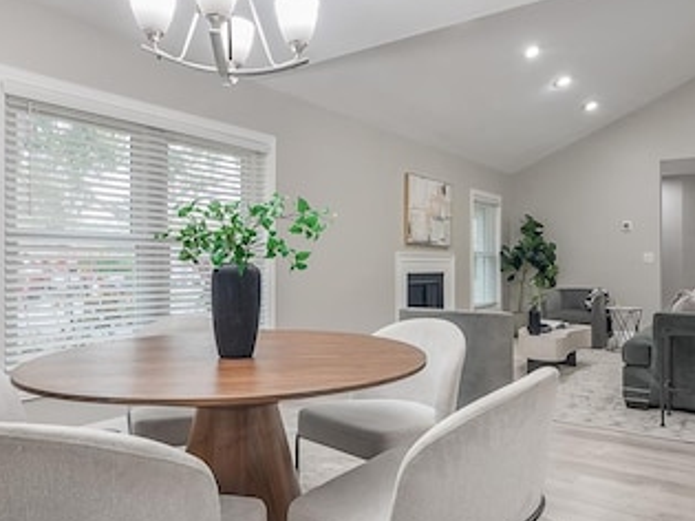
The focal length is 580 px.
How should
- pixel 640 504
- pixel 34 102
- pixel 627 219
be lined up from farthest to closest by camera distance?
pixel 627 219 → pixel 34 102 → pixel 640 504

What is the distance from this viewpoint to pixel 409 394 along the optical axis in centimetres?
234

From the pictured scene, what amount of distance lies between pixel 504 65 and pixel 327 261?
2432mm

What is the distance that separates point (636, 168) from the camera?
24.0ft

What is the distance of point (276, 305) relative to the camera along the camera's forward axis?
14.1ft

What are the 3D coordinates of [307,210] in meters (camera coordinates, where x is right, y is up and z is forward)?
(-0.12, 0.15, 1.80)

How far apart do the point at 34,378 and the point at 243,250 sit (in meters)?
0.65

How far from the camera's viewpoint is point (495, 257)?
25.9 feet

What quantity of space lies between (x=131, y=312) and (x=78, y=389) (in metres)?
2.29

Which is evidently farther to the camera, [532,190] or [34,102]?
[532,190]

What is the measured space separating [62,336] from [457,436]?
2.66m

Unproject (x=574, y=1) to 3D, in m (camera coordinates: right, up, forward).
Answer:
(1.79, 2.03, 4.42)

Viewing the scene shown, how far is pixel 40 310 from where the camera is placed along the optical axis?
306 centimetres

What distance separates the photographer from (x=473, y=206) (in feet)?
24.0

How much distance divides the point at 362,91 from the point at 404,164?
1.24 m

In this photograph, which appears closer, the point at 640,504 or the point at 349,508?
the point at 349,508

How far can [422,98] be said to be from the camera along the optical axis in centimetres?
532

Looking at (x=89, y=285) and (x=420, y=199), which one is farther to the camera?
(x=420, y=199)

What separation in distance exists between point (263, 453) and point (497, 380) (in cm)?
233

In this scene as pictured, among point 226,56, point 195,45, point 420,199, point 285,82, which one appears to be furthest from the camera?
point 420,199

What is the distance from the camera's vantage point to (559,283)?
7.96 meters

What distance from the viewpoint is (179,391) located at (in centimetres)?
128

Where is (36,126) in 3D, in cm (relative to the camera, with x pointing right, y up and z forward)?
(-157, 68, 304)
